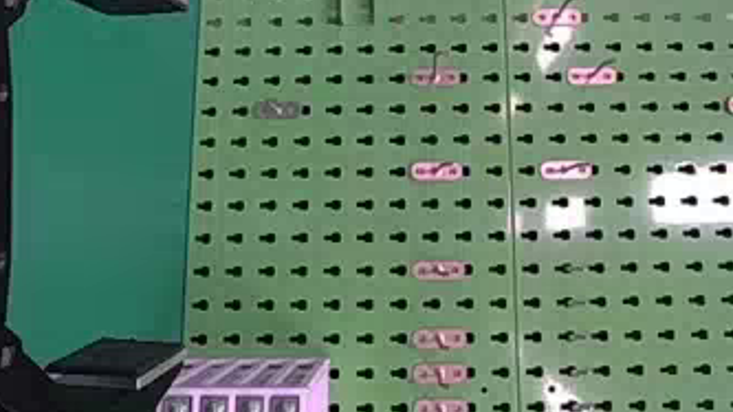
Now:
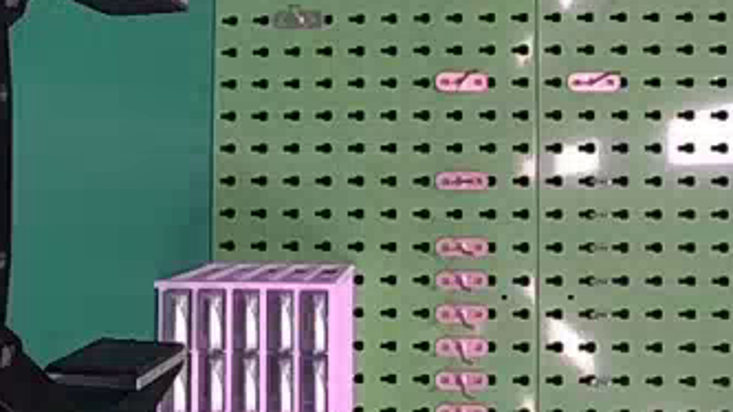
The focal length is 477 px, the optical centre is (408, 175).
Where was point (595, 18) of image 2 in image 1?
[564, 108]
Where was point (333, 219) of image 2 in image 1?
[309, 310]
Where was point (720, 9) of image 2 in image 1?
[683, 99]
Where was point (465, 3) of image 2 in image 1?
[439, 94]
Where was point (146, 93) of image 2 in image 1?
[118, 195]
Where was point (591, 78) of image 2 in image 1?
[563, 166]
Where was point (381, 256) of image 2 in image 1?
[358, 349]
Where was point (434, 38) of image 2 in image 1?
[410, 128]
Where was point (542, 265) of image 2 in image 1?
[521, 355]
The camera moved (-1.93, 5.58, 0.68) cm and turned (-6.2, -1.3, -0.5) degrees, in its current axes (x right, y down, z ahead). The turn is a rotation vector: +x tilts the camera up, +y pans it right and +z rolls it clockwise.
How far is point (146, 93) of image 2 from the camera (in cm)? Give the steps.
Match in image 1: (118, 195)
Lens distortion: small
Without the rotation = (118, 195) rotated by (6.2, 1.3, 0.5) degrees = (132, 141)
Parallax in y = 141 - 93 = 48 px
Pixels from centre = 141 - 175 = -34 px
Depth = (focal length × move down - pixels from centre × move ahead) / parallax = (477 × 5.58 - (-34) × 0.68) / 48 = (2661.66 - (-23.12)) / 48 = 2684.78 / 48 = 55.9 cm
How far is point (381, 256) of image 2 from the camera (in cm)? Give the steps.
Match in image 1: (358, 349)
Lens distortion: small
Without the rotation = (358, 349) rotated by (6.2, 1.3, 0.5) degrees = (369, 292)
Parallax in y = 292 - 256 = 36 px
Pixels from centre = 292 - 175 = 117 px
Depth = (focal length × move down - pixels from centre × move ahead) / parallax = (477 × 5.58 - 117 × 0.68) / 36 = (2661.66 - 79.56) / 36 = 2582.1 / 36 = 71.7 cm
